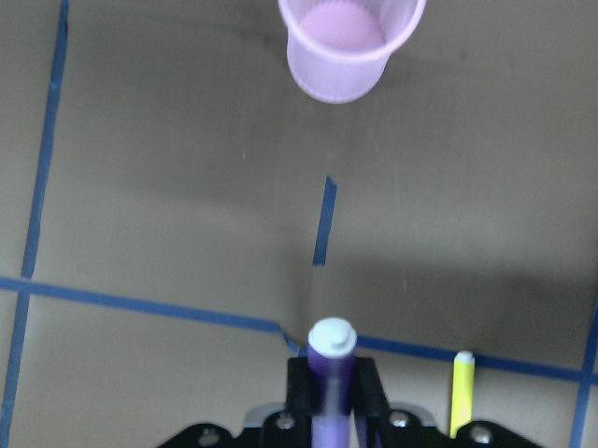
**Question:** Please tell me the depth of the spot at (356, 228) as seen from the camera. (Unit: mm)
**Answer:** 359 mm

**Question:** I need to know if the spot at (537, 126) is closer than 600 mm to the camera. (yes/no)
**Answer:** yes

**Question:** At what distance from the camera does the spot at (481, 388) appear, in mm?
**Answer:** 361 mm

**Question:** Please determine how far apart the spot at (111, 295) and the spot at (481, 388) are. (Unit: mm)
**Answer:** 318 mm

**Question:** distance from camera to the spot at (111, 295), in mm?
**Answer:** 358 mm

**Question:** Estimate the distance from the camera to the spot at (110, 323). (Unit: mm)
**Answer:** 358 mm

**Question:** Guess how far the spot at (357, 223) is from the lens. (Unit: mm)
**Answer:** 359 mm

